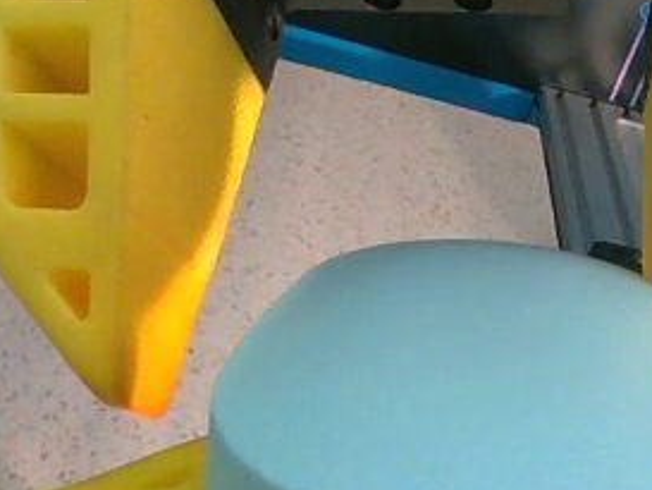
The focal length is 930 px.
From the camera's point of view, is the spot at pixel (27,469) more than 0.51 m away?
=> No
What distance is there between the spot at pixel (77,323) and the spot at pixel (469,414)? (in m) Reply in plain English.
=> The distance is about 0.059 m.
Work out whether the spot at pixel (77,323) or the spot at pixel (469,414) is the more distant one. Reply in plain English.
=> The spot at pixel (77,323) is deeper.
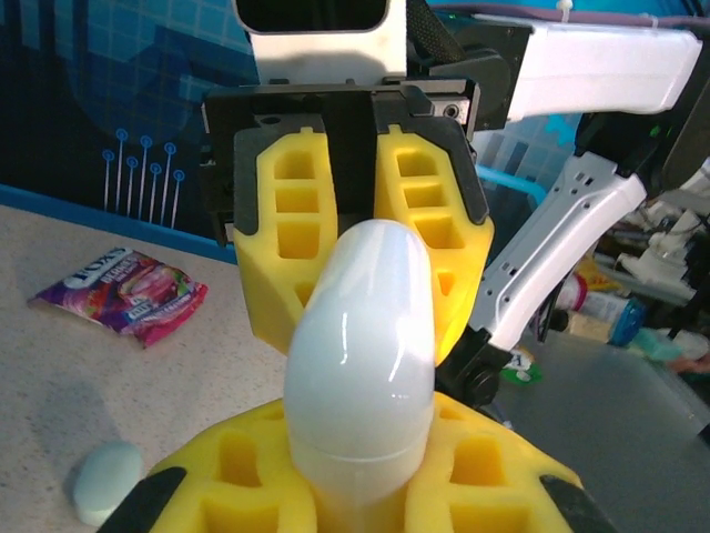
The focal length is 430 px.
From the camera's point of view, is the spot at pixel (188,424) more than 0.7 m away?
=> No
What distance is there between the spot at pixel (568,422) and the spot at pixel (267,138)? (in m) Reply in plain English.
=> The distance is about 0.612 m.
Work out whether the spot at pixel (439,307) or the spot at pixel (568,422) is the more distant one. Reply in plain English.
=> The spot at pixel (568,422) is deeper.
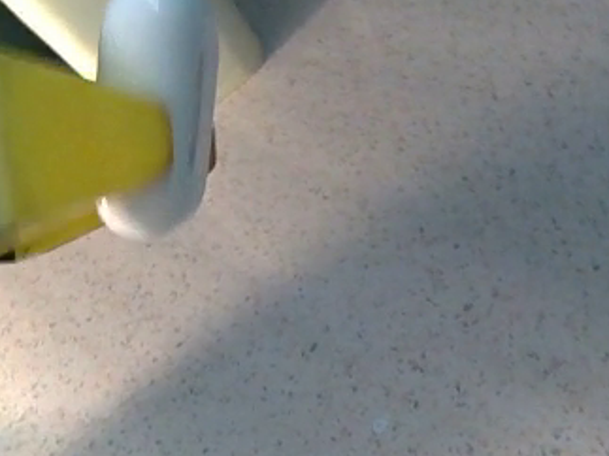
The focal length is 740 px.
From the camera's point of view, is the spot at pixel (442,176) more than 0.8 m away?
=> No
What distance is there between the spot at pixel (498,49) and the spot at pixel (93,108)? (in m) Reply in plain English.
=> The distance is about 0.362 m.
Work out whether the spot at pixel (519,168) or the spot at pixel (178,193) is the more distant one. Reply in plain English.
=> The spot at pixel (519,168) is deeper.
